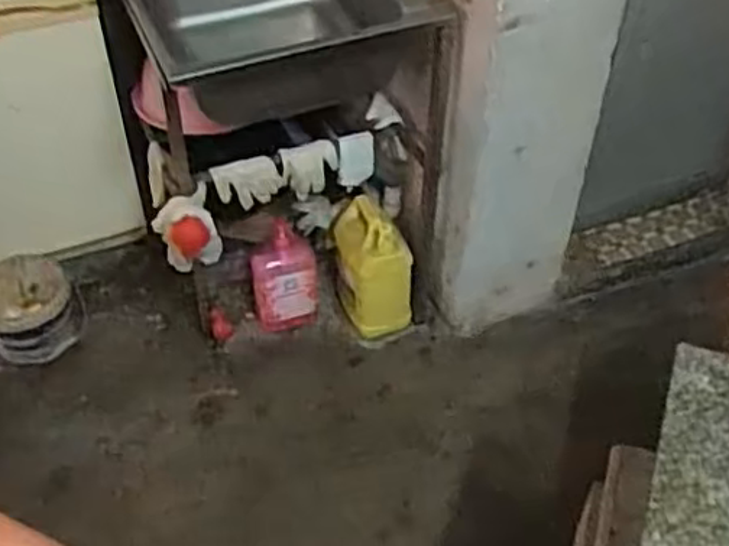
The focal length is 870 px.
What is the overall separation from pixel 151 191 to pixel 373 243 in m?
0.49

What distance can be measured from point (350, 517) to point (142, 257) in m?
0.81

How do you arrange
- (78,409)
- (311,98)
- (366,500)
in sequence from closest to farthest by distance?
(311,98) < (366,500) < (78,409)

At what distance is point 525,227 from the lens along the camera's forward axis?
1.91m

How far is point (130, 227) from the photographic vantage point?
2.06m

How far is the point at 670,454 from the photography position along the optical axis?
2.793ft

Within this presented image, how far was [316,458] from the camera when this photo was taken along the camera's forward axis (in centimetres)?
184.1

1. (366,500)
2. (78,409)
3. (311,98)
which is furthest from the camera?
(78,409)

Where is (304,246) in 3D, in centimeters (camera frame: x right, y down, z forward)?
(-13.8, -6.2, 200.4)

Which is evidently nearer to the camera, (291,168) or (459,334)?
(291,168)

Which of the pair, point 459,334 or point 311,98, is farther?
point 459,334

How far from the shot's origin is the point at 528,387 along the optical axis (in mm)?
1903

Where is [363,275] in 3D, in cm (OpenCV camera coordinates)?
(-0.1, 0.5, 188.4)

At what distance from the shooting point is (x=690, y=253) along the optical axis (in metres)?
2.20

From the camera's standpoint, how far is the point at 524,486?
1.75m

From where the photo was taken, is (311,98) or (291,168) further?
(291,168)

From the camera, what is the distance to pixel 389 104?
179.6cm

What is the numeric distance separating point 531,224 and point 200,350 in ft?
2.62

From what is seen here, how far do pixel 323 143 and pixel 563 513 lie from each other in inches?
34.58

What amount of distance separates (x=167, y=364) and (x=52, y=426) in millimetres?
285

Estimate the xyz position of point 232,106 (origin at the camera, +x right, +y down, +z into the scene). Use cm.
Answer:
(-23.6, -29.8, 155.0)

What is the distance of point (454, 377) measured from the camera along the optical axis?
6.374 ft

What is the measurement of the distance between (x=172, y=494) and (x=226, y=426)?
178mm
